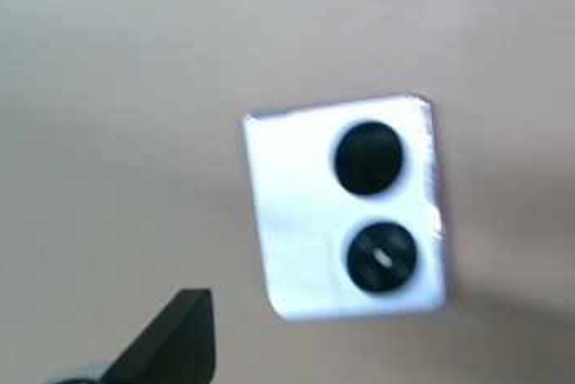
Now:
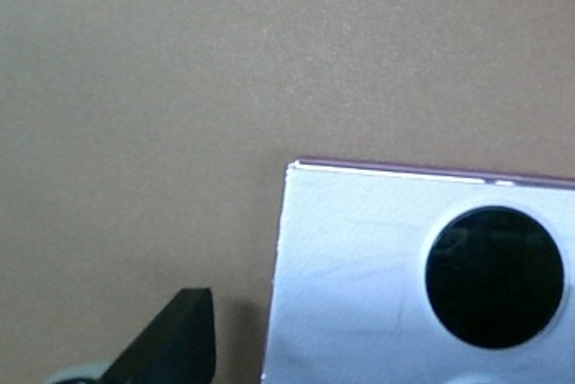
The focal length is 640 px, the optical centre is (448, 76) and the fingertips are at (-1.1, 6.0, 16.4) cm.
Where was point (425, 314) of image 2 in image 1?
[333, 186]
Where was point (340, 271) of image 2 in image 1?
[285, 173]
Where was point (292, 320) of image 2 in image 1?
[267, 204]
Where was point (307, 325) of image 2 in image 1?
[275, 206]
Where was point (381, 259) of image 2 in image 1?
[303, 161]
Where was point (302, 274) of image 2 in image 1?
[264, 179]
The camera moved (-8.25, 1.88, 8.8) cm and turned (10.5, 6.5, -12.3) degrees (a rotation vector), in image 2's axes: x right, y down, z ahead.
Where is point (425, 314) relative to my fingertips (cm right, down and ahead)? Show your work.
Match in image 1: (333, 186)
Lens distortion: small
Without the rotation = (333, 186) rotated by (-10.5, -6.5, 12.3) degrees = (213, 279)
Shift in x = 213 - 425 = -212 px
Pixels from centre = 213 - 448 = -235 px
Depth = (focal length · move right - pixels from centre · move ahead) / shift = (640 · (-8.25) - (-235) · 8.8) / (-212) = (-5280 - (-2068)) / (-212) = -3212 / (-212) = 15.2 cm
Right of the camera = (x - centre x) · depth / focal length = (425 - 448) · 15.2 / 640 = -0.5 cm
Down from the camera = (y - centre y) · depth / focal length = (314 - 76) · 15.2 / 640 = 5.7 cm
Offset = (right, down, depth) - fingertips = (-0.5, 5.7, 15.2) - (-1.1, 6.0, 16.4) = (0.6, -0.3, -1.2) cm
Is that point where the fingertips would close? yes
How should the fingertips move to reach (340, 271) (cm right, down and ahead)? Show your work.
Match in image 1: (285, 173)
Lens distortion: small
Without the rotation = (285, 173) rotated by (-10.5, -6.5, 12.3) degrees = (165, 254)
Shift in x = 165 - 340 = -175 px
Pixels from centre = 165 - 448 = -283 px
Depth = (focal length · move right - pixels from centre · move ahead) / shift = (640 · (-8.25) - (-283) · 8.8) / (-175) = (-5280 - (-2490.4)) / (-175) = -2789.6 / (-175) = 15.9 cm
Right of the camera = (x - centre x) · depth / focal length = (340 - 448) · 15.9 / 640 = -2.7 cm
Down from the camera = (y - centre y) · depth / focal length = (271 - 76) · 15.9 / 640 = 4.8 cm
Offset = (right, down, depth) - fingertips = (-2.7, 4.8, 15.9) - (-1.1, 6.0, 16.4) = (-1.6, -1.2, -0.5) cm
Is that point where the fingertips would close? maybe
